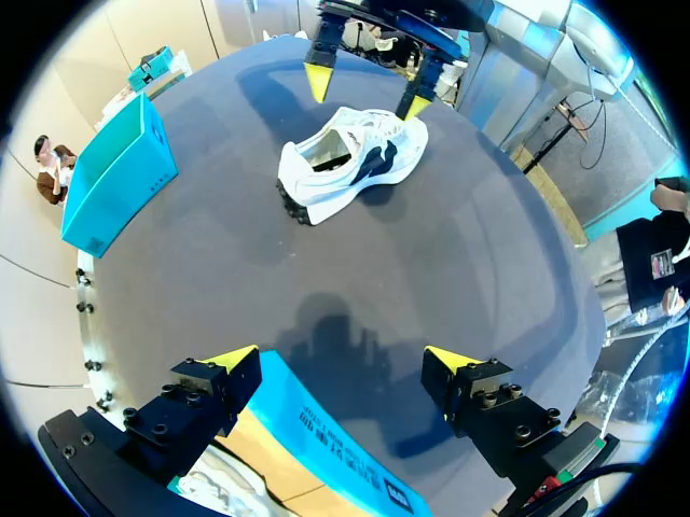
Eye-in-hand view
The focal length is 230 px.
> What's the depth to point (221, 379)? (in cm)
6.8 cm
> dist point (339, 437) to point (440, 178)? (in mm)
439 mm
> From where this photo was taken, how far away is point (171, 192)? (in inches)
13.9 in
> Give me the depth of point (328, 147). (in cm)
30.1 cm
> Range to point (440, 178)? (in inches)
14.6 in
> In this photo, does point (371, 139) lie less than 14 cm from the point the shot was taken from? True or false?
False
